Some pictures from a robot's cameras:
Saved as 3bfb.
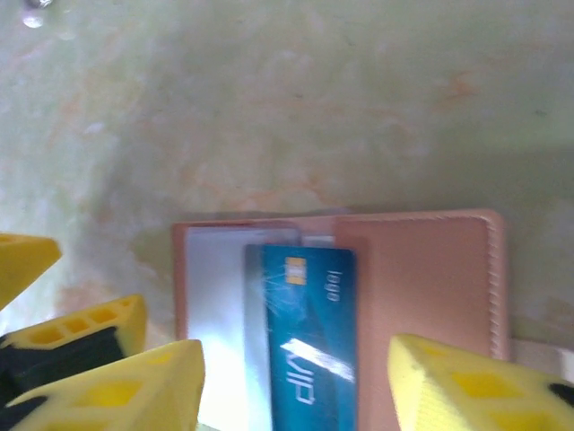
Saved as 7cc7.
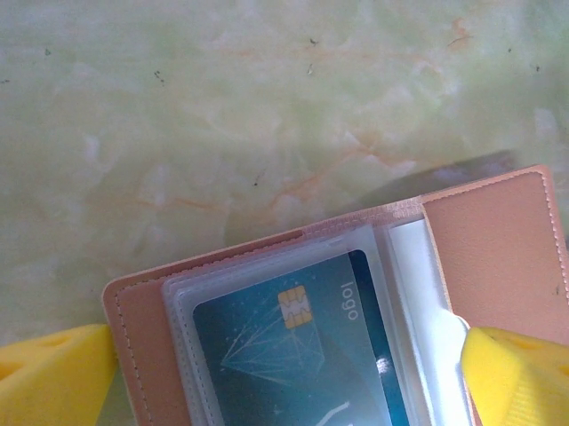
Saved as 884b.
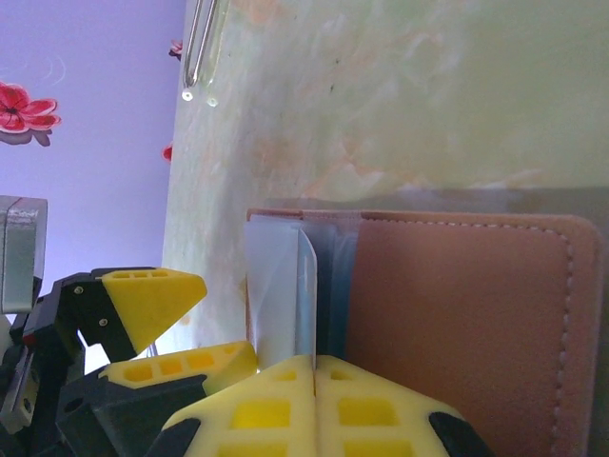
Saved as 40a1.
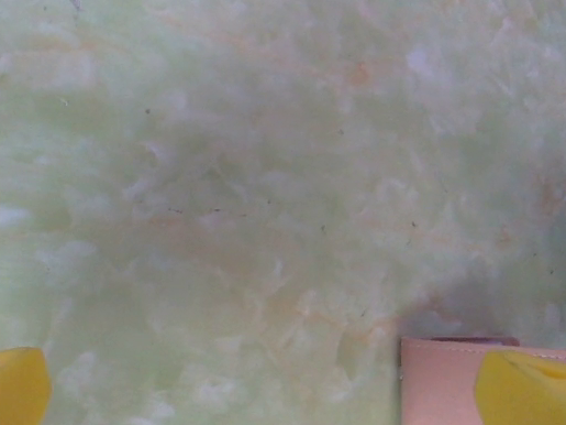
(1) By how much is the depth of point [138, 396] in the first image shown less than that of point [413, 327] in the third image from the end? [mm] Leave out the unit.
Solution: 53
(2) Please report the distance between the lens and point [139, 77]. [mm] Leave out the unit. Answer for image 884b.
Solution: 606
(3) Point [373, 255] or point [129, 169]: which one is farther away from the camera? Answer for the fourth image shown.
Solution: point [373, 255]
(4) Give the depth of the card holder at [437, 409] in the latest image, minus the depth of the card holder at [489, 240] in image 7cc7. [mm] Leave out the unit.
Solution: 62
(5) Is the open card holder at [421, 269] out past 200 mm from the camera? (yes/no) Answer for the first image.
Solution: No
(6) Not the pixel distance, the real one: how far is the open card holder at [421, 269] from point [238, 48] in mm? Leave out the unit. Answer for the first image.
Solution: 140
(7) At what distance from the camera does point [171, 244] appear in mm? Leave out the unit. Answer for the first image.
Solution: 207
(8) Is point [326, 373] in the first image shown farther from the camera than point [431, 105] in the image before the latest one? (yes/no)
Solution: Yes
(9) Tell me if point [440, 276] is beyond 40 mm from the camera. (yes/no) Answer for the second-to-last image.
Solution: Yes
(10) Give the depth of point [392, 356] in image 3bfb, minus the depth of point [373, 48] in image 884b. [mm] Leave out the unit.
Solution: -28
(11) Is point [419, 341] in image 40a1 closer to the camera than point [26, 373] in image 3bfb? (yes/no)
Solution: No
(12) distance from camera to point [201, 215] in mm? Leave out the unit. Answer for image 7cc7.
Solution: 105
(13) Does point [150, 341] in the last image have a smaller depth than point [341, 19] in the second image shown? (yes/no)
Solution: No
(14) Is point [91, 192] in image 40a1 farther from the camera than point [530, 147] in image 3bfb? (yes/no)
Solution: Yes
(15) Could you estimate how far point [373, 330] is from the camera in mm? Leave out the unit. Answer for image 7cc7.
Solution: 109
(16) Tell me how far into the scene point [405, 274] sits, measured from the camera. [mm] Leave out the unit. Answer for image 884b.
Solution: 90
